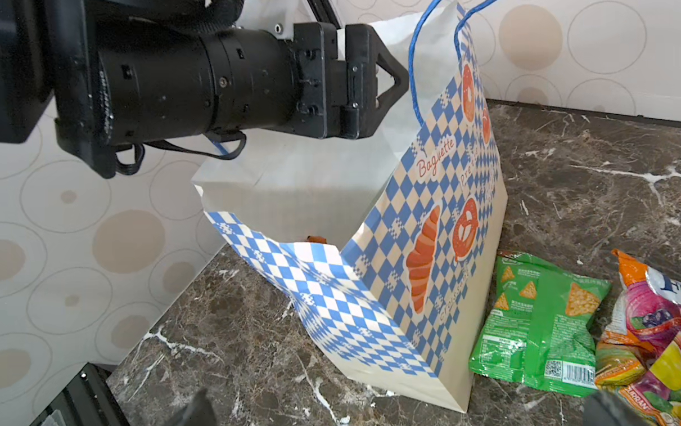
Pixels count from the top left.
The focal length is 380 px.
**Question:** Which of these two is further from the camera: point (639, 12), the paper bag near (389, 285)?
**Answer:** point (639, 12)

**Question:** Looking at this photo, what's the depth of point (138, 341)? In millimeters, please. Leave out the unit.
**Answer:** 767

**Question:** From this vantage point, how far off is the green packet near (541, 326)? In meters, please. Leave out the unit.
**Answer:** 0.350

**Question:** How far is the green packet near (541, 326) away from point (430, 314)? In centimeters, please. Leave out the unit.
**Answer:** 14.3

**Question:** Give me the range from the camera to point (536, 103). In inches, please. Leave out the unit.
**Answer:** 24.4

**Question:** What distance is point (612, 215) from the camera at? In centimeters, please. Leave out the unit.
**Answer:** 42.1

